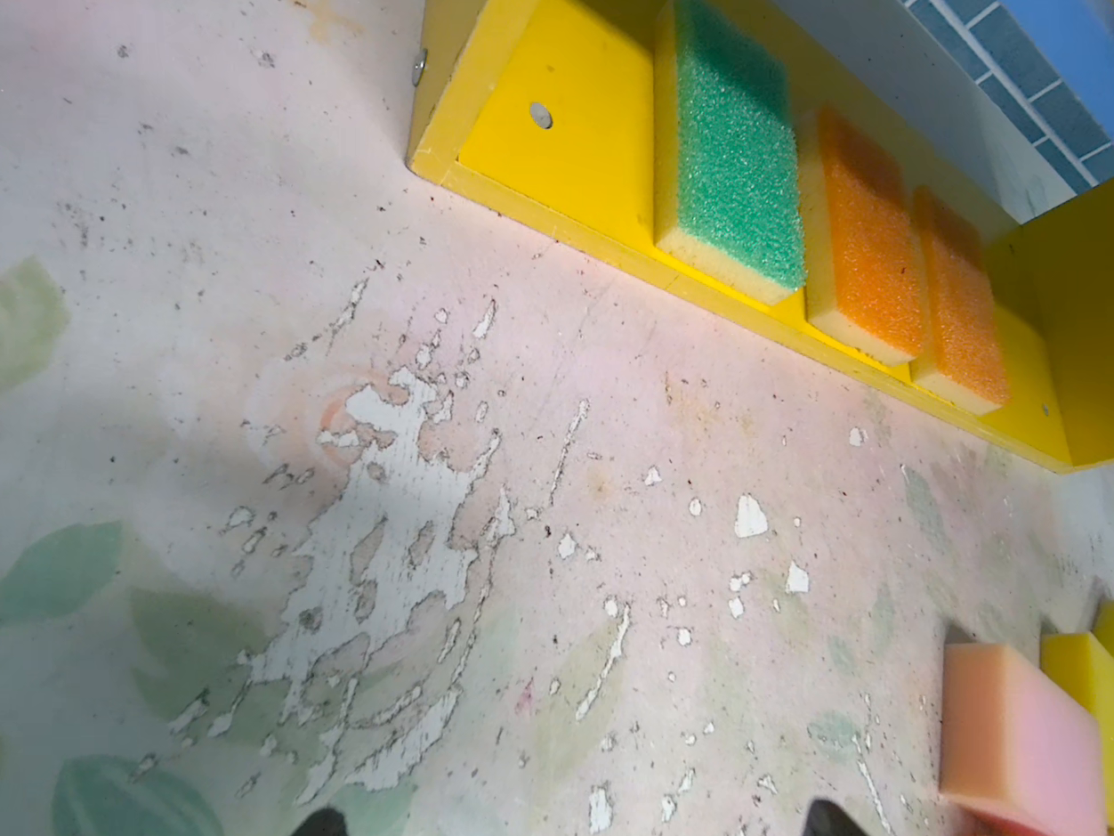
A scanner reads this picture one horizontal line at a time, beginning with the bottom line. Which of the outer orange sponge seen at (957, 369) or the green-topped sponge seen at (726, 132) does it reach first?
the outer orange sponge

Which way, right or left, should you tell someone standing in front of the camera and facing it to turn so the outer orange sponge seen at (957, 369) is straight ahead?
left

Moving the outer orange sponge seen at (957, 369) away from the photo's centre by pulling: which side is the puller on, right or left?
right

